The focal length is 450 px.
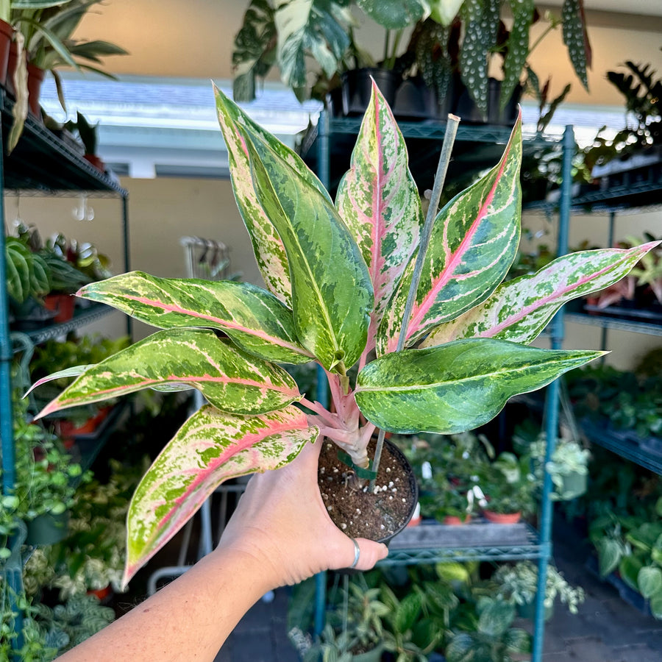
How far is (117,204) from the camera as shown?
8.61 feet

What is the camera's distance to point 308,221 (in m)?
0.33

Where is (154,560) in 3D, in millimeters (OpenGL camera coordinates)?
(-797, -1032, -2006)

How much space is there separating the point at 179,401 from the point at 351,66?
1.86 m

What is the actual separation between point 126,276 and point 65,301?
1236mm

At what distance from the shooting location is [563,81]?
269 cm

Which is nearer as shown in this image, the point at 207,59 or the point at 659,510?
the point at 659,510

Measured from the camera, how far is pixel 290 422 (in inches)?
17.5

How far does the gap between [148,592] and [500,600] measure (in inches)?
50.2

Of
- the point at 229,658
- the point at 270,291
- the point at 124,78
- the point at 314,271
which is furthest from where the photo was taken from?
the point at 124,78

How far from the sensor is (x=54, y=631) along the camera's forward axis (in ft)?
3.94

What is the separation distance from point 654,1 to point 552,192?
1.51 meters

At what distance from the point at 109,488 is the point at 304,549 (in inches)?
57.9

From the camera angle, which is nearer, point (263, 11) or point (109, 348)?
point (263, 11)

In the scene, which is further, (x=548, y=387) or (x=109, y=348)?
(x=109, y=348)

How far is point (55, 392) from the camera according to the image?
142 cm

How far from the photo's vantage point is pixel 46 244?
1.53 meters

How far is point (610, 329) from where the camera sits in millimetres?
2852

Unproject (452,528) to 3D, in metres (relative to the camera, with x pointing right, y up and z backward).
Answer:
(0.35, -0.57, -1.29)

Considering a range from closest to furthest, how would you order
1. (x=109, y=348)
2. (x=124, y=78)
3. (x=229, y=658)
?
(x=229, y=658) < (x=109, y=348) < (x=124, y=78)

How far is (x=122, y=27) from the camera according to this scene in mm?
2311

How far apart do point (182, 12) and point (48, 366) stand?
77.7 inches

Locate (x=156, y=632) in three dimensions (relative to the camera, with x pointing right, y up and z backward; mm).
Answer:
(-168, -291, -430)
